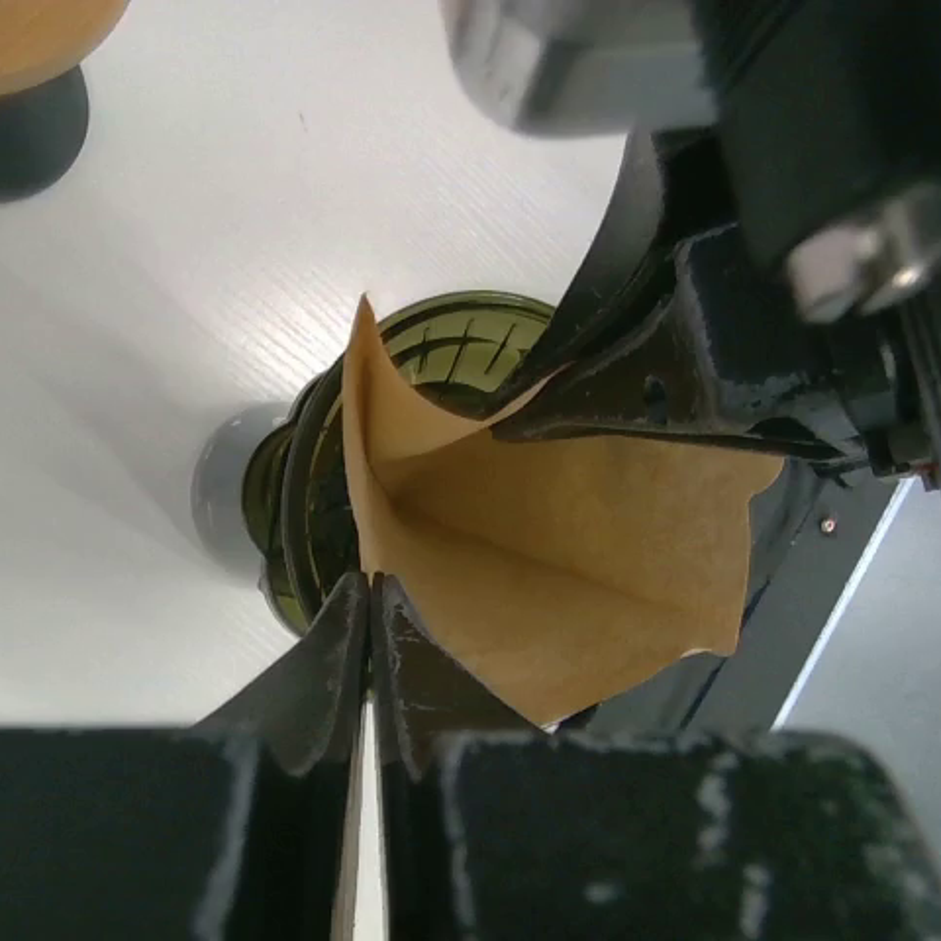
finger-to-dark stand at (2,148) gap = 0.258 metres
